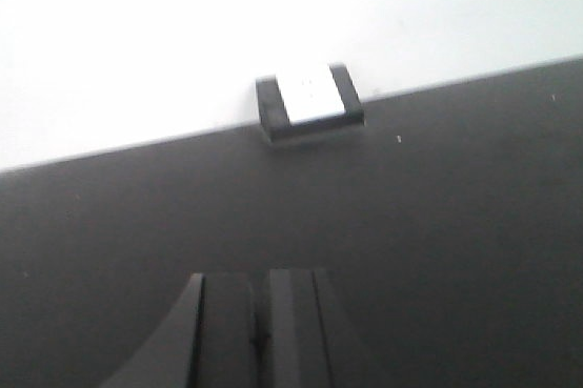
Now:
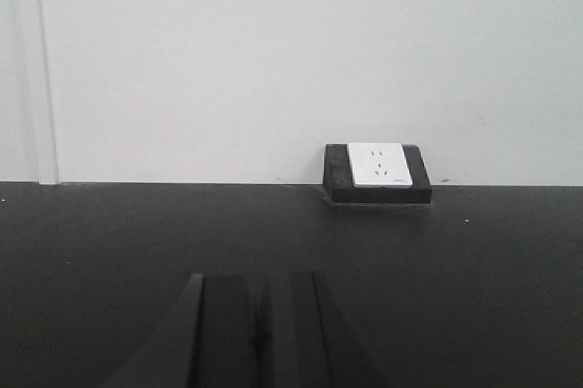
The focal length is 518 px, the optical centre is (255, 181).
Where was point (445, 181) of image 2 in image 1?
[375, 91]
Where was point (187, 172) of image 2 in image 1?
[123, 137]
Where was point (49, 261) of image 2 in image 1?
[5, 275]
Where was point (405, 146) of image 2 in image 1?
[333, 67]
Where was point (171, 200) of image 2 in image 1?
[112, 173]
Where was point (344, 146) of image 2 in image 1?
[273, 79]
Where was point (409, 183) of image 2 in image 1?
[342, 109]
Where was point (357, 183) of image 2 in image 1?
[292, 120]
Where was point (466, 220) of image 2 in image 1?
[399, 137]
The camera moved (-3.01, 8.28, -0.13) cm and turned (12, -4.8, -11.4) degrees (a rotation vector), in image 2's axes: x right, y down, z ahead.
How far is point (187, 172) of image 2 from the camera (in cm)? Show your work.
Match in image 1: (123, 137)
Lens distortion: small
Corrected for the turn = (123, 137) rotated by (-12, 4.8, 11.4) degrees = (169, 224)
Shift in y = 224 - 172 = 52 px
Pixels from centre = 224 - 181 = 43 px
Depth = (focal length * move down - pixels from centre * move ahead) / shift = (518 * 8.28 - 43 * (-0.13)) / 52 = (4289.04 - (-5.59)) / 52 = 4294.63 / 52 = 82.6 cm
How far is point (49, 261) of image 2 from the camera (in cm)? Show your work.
Match in image 1: (5, 275)
Lens distortion: small
Corrected for the turn = (5, 275) rotated by (-12, 4.8, 11.4) degrees = (21, 337)
Shift in y = 337 - 261 = 76 px
Pixels from centre = 337 - 181 = 156 px
Depth = (focal length * move down - pixels from centre * move ahead) / shift = (518 * 8.28 - 156 * (-0.13)) / 76 = (4289.04 - (-20.28)) / 76 = 4309.32 / 76 = 56.7 cm
